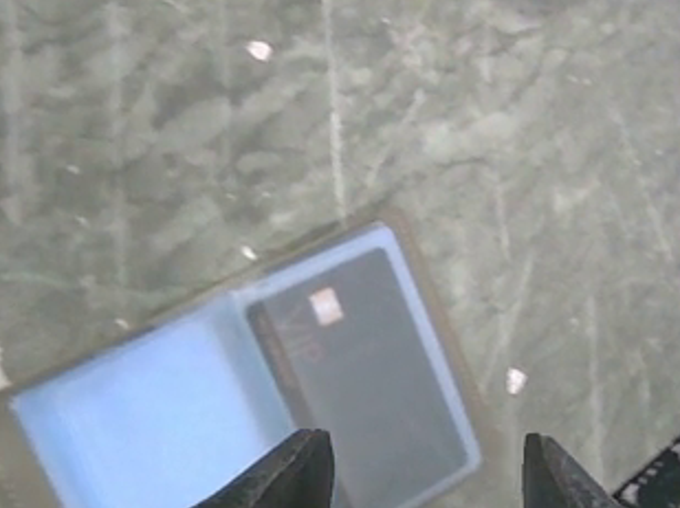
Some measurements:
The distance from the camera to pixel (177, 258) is 280 millimetres.
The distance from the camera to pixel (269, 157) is 300 millimetres.
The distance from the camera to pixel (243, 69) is 299 millimetres.
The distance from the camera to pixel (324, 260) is 292 millimetres.
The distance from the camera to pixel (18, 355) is 253 millimetres.
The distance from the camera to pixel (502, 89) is 359 millimetres.
